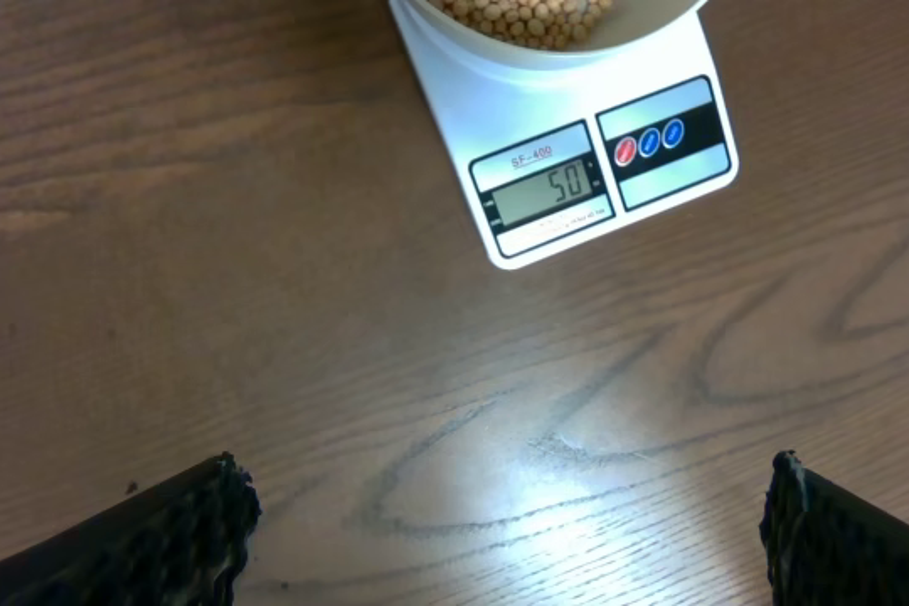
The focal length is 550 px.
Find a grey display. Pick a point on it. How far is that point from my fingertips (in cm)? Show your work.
Where the fingertips would meet: at (510, 496), depth ≈ 9.5 cm
Grey display: at (556, 186), depth ≈ 29.2 cm
Forward = object depth − fingertip depth = 29.2 − 9.5 = 19.7 cm
Right of the fingertips ≈ 2.2 cm
Down from the fingertips ≈ -9.6 cm
Straight-line distance = √(forward² + right² + down²) = √(19.7² + 2.2² + (-9.6)²) = 22.0 cm
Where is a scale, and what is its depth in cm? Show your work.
Location: (590, 143)
Opposite edges: (445, 138), (704, 37)
Span in pixels = √((704 − 445)² + (138 − 37)²) = 278 px
Physical span ≈ 14.9 cm
Distance from the camera = focal length × physical span ÷ span in pixels = 550 × 14.9 ÷ 278 = 29.5 cm
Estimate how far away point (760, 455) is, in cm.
33.8
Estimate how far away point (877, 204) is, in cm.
33.4
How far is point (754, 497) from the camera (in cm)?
34.0
